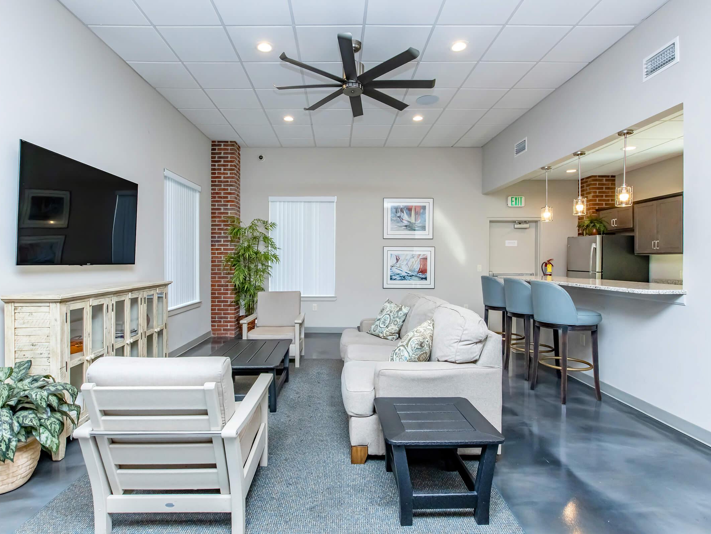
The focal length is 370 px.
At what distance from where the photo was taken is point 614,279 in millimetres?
5674

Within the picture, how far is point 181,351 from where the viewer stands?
4.68 meters

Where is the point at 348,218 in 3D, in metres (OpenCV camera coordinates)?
(-0.14, -0.84, 6.28)

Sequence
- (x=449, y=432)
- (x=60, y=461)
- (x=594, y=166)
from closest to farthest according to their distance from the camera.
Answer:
(x=449, y=432) < (x=60, y=461) < (x=594, y=166)

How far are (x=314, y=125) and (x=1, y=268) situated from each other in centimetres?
393

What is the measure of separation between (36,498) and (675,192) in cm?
773

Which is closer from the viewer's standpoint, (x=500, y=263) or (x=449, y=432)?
(x=449, y=432)

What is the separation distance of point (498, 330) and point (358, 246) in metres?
2.84

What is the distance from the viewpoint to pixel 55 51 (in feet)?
8.56

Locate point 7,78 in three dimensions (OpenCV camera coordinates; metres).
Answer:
(-2.19, -1.18, 2.22)

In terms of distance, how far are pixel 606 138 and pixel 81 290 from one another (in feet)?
15.0

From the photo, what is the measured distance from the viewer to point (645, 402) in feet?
10.1

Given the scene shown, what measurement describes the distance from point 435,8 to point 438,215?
377cm

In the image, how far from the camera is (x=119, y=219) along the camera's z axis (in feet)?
10.7

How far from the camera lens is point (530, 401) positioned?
10.9 feet

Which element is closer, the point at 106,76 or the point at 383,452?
the point at 383,452

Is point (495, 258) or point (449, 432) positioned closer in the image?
point (449, 432)

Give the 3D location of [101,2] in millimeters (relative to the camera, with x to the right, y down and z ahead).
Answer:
(-1891, -1964, 2645)

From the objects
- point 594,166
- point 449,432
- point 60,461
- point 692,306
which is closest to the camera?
point 449,432

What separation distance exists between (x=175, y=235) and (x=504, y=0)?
424 cm

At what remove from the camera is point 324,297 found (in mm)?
6273

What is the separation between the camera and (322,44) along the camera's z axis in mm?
3227

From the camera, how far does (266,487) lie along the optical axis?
2001 mm
